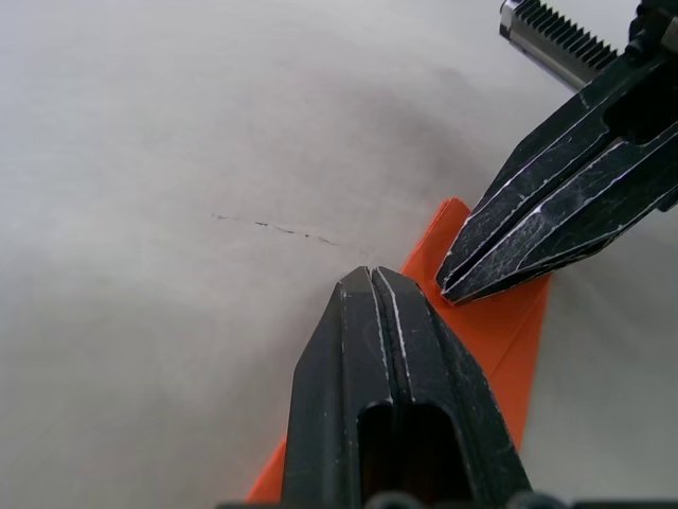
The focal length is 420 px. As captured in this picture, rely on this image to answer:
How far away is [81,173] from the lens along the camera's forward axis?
9.8 cm

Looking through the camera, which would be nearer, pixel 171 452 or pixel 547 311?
pixel 171 452

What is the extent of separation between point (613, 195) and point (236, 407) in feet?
0.291

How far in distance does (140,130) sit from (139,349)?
5.9 centimetres

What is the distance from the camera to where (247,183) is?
11.0 cm

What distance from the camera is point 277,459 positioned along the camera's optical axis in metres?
0.080

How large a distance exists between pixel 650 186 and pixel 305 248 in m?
0.077

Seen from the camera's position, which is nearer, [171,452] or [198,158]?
[171,452]

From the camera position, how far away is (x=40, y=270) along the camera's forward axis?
0.084 m

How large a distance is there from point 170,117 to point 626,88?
11.4cm

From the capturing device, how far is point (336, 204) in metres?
0.114

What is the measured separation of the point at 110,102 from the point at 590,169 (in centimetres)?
12.0

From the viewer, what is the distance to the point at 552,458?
0.304ft

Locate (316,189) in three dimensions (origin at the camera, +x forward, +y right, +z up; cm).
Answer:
(11.4, -0.6, 1.8)

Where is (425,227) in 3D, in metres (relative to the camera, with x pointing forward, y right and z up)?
(0.114, 0.024, 0.007)

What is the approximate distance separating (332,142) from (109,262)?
0.068 m

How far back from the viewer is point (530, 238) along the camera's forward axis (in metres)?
0.092

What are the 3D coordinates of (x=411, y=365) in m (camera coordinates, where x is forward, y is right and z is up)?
(0.063, 0.011, -0.017)

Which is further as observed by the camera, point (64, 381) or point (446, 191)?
point (446, 191)

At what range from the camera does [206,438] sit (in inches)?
3.03

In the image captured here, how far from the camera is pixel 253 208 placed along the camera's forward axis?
106 millimetres
